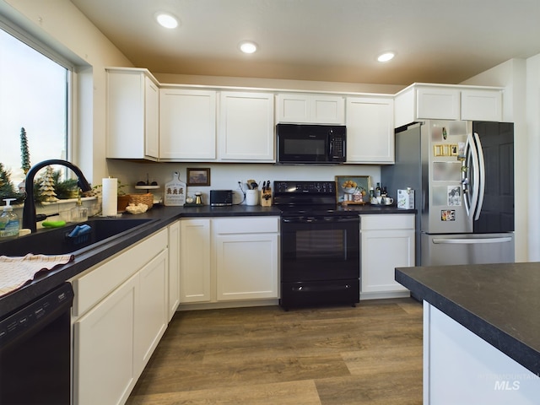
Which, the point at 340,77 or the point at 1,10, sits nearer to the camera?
the point at 1,10

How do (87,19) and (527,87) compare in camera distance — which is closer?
(87,19)

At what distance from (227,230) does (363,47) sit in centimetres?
205

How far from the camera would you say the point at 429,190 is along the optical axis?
7.44ft

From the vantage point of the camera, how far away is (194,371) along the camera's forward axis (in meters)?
1.51

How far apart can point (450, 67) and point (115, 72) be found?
326 cm

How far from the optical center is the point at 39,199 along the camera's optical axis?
142 centimetres

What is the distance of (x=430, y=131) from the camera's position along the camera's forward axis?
7.42 feet

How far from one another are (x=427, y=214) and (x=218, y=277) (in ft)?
6.46

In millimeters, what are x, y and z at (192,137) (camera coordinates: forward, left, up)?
(2477, 765, 640)

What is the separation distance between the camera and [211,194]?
2.61 m

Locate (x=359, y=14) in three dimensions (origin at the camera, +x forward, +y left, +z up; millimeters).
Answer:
(1832, -652, 1376)

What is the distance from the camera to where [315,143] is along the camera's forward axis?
257cm

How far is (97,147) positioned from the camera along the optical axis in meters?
1.99

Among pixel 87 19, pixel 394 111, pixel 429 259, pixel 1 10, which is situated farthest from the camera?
pixel 394 111

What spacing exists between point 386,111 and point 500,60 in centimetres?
115

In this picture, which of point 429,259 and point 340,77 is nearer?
point 429,259

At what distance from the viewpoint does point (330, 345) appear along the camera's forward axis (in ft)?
5.77

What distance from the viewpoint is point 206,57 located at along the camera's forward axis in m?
2.43

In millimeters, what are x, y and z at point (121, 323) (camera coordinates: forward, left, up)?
(1110, 662, -538)

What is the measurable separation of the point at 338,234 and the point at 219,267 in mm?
1109

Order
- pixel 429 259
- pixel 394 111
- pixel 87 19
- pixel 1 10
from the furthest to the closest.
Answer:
pixel 394 111 > pixel 429 259 > pixel 87 19 > pixel 1 10

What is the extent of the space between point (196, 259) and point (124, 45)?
2.00m
